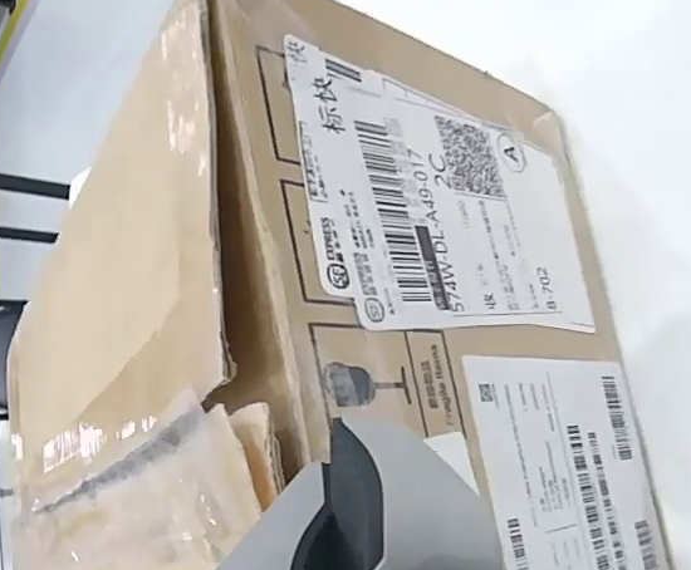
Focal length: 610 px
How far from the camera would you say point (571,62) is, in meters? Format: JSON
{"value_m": 0.272}

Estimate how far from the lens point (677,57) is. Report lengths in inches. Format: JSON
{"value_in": 9.3}

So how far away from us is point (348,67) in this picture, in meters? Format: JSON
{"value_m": 0.193}

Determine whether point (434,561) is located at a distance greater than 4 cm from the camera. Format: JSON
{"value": true}

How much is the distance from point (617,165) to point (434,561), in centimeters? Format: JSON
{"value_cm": 21.3}

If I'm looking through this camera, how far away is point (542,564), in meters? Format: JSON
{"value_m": 0.173}

